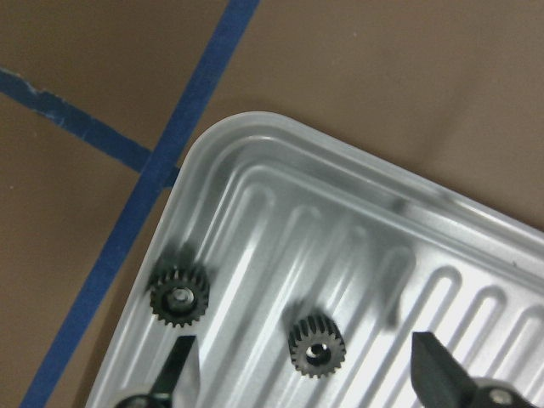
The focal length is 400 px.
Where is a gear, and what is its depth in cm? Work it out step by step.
Location: (316, 342)
Edges: (303, 319), (327, 374)
Span in pixels = √((327 − 303)² + (374 − 319)²) = 60 px
Physical span ≈ 2.2 cm
Depth = focal length × physical span ÷ span in pixels = 400 × 2.2 ÷ 60 = 14.7 cm
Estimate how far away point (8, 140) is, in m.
0.154
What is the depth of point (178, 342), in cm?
13.8
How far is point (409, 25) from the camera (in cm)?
14.2
